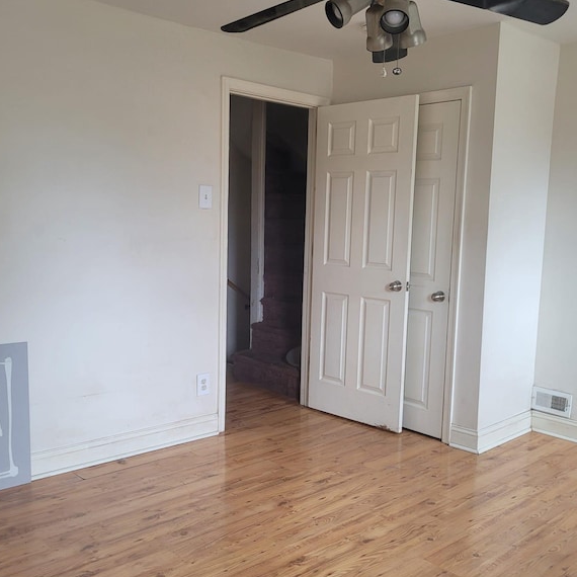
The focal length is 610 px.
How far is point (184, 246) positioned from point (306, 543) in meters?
1.75

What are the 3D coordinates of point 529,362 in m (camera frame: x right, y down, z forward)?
(1.52, 0.47, 3.86)

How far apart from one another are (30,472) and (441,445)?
2245mm

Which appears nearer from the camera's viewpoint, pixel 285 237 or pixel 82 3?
pixel 82 3

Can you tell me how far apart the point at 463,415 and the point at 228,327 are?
2686mm

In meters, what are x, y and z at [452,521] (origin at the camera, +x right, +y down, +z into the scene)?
(0.73, 1.03, 2.71)

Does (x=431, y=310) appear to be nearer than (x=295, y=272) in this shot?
Yes

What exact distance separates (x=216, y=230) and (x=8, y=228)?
3.81 ft

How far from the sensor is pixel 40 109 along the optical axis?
9.56 feet

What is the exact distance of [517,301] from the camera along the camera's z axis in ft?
12.1

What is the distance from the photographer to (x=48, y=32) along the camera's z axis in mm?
2898

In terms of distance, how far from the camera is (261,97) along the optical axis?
3736 millimetres

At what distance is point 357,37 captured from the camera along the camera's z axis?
356 centimetres

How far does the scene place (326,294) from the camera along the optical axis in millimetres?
4092

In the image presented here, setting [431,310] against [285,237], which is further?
[285,237]

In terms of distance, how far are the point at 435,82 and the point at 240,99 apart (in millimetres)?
2286

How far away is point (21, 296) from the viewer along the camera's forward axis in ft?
9.57

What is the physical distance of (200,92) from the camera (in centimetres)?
347

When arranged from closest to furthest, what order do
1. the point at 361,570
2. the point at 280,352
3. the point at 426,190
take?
the point at 361,570 → the point at 426,190 → the point at 280,352

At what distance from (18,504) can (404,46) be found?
98.4 inches

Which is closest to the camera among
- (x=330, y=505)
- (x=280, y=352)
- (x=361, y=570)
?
(x=361, y=570)

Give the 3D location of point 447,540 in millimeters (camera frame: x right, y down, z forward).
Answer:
(665, 1049, 2550)

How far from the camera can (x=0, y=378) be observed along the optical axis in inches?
114
